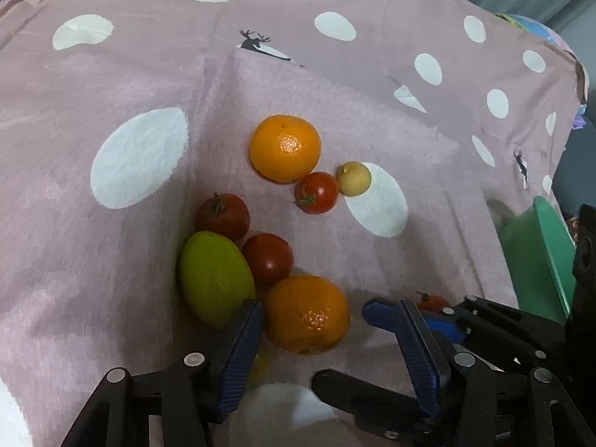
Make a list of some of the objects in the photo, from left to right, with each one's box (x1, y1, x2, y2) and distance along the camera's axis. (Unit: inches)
- green oval fruit: [179, 231, 255, 330], 4.4 in
- red tomato: [195, 193, 250, 242], 5.3 in
- red tomato: [242, 233, 294, 286], 5.5 in
- orange fruit: [249, 115, 321, 184], 6.5 in
- orange fruit: [266, 275, 350, 354], 4.7 in
- red tomato: [294, 172, 339, 214], 7.1 in
- small yellow fruit: [336, 162, 371, 197], 8.1 in

